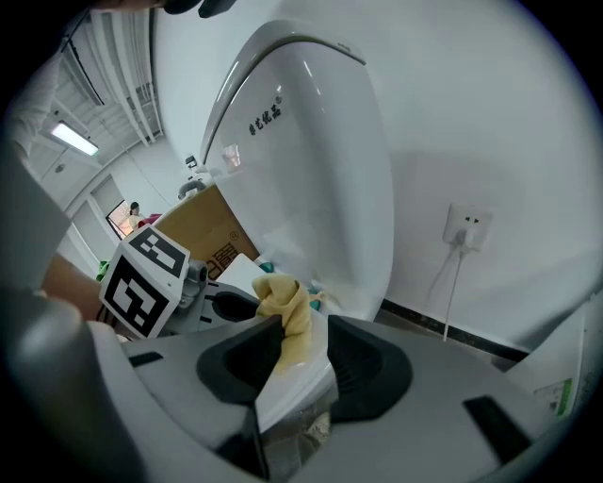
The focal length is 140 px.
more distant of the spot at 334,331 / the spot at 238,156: the spot at 238,156
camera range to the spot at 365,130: 9.8cm
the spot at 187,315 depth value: 10.1cm
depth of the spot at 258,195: 18.2cm
